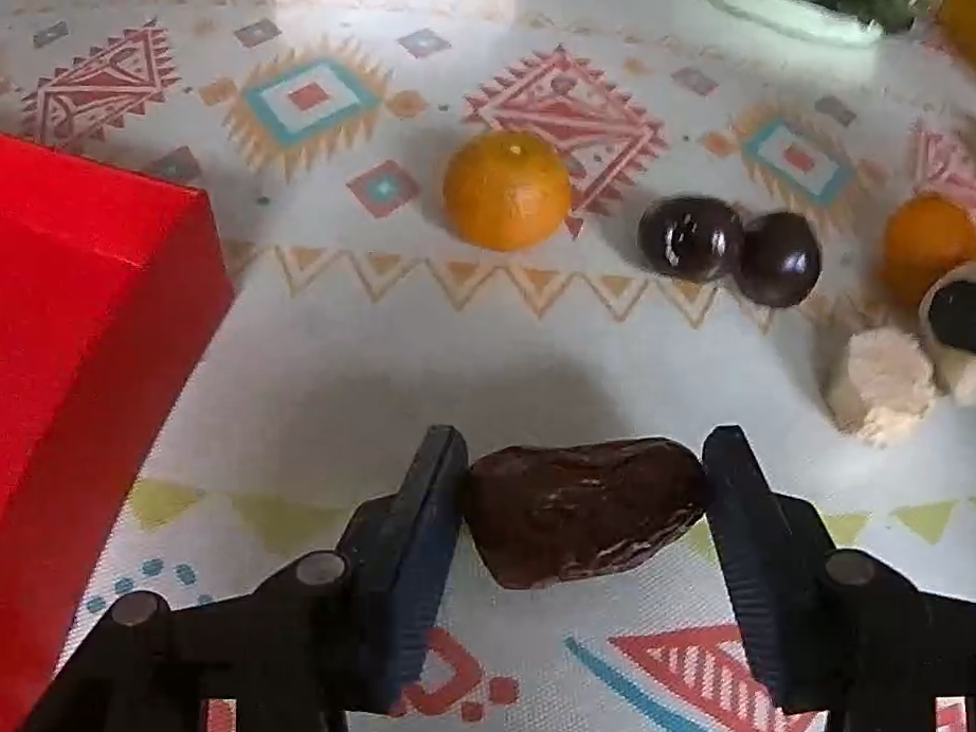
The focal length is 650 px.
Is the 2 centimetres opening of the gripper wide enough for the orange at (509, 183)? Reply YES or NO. NO
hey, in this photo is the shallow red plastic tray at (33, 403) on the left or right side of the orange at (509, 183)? Left
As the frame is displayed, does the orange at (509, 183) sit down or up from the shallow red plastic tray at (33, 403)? Up
